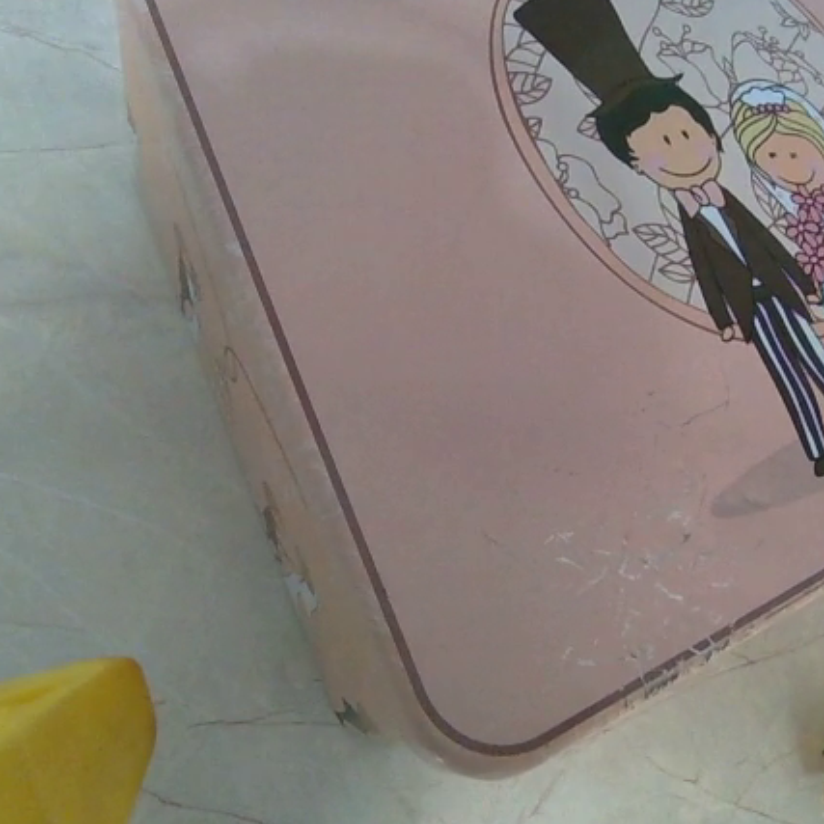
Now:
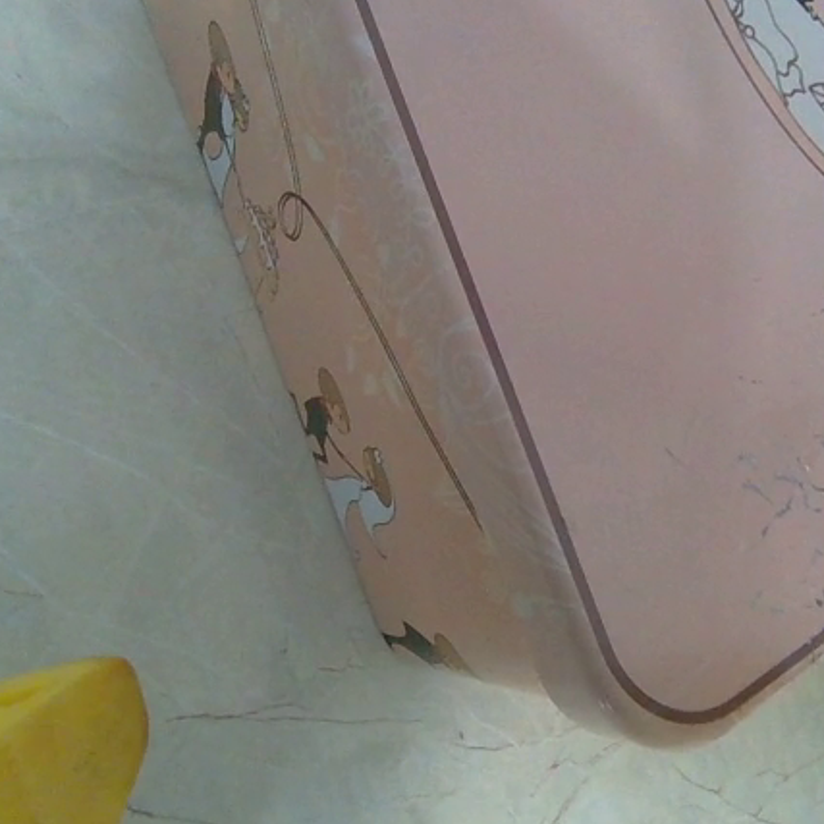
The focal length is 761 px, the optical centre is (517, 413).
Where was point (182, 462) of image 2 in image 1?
[191, 517]
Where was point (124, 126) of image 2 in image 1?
[135, 263]
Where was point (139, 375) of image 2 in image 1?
[155, 451]
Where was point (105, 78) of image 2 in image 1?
[119, 230]
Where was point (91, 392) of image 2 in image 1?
[118, 468]
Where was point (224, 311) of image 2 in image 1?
[220, 396]
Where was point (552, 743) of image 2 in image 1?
hidden
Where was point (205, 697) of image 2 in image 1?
[219, 707]
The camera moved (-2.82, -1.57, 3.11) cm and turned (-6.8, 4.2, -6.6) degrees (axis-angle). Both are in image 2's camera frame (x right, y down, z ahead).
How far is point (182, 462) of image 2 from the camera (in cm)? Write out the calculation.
Same point in image 1: (191, 517)
Lens distortion: small
With the camera's turn undone = (191, 517) rotated by (6.8, -4.2, 6.6) degrees = (120, 386)
Shift in y = 386 - 462 = -76 px
Pixels from centre = 386 - 413 = -27 px
Depth = (focal length × move down - pixels from centre × move ahead) / shift = (761 × (-1.57) - (-27) × 3.11) / (-76) = (-1194.77 - (-83.97)) / (-76) = -1110.8 / (-76) = 14.6 cm
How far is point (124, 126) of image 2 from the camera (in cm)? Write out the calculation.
Same point in image 1: (135, 263)
Lens distortion: small
With the camera's turn undone = (135, 263) rotated by (6.8, -4.2, 6.6) degrees = (74, 108)
Shift in x = 74 - 124 = -50 px
Pixels from centre = 74 - 517 = -443 px
Depth = (focal length × move right - pixels from centre × move ahead) / shift = (761 × (-2.82) - (-443) × 3.11) / (-50) = (-2146.02 - (-1377.73)) / (-50) = -768.29 / (-50) = 15.4 cm
